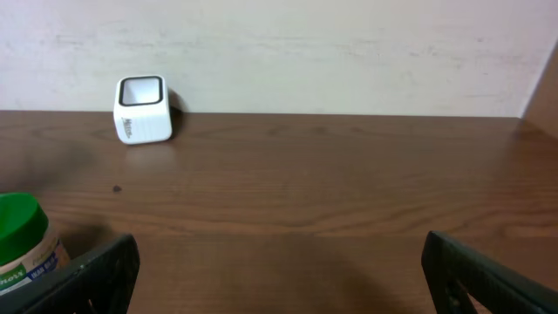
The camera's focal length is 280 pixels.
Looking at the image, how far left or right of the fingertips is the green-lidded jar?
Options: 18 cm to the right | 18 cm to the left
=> 18 cm to the left
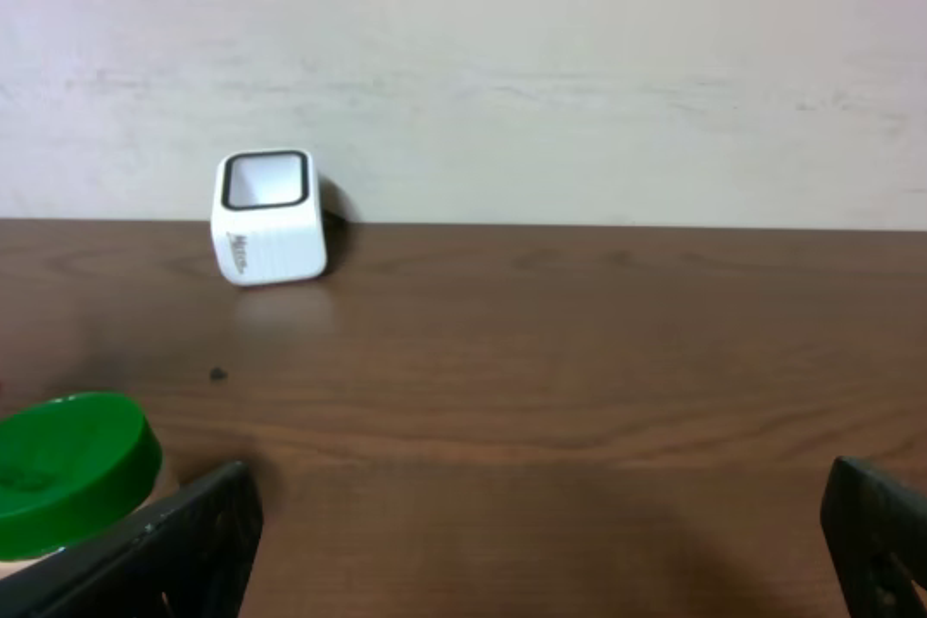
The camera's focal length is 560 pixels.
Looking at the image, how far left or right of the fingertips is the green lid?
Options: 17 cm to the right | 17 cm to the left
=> 17 cm to the left
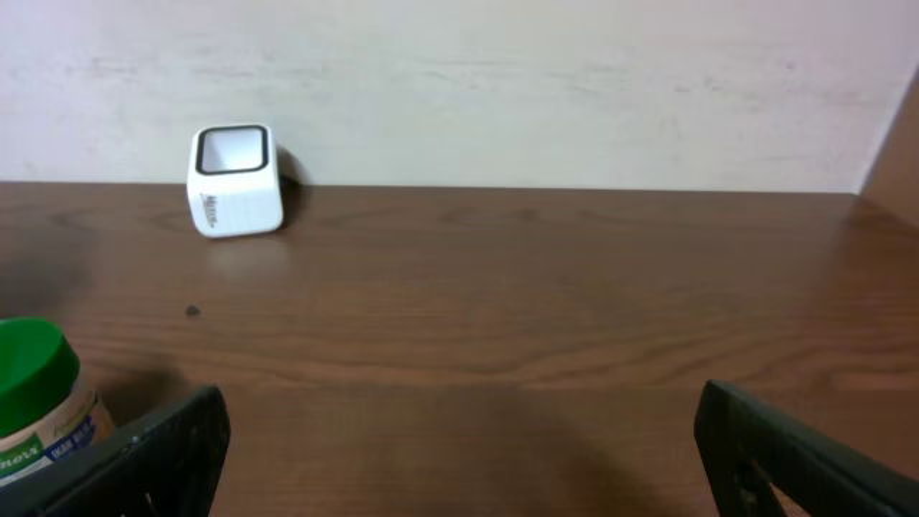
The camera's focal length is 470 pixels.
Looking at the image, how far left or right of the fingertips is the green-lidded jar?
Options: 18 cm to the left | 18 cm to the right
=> 18 cm to the left
